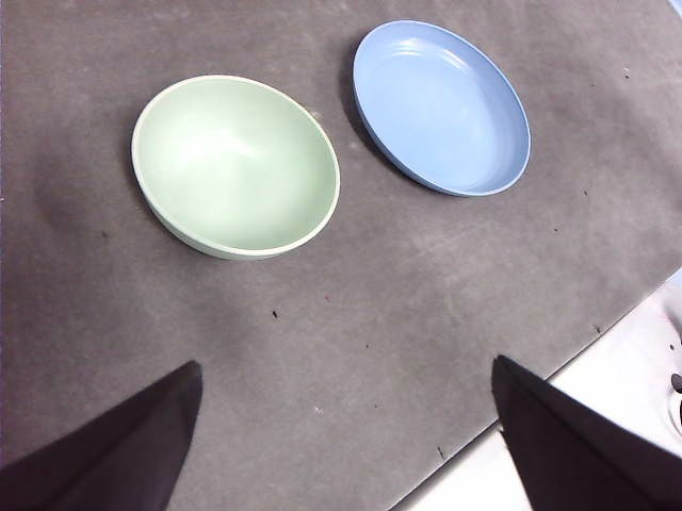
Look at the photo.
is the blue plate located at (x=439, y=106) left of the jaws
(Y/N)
N

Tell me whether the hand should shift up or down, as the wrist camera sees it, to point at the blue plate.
Direction: up.

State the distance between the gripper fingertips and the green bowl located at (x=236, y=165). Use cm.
About 27.7 cm straight-line.

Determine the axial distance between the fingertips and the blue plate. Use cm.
Approx. 41.6 cm.

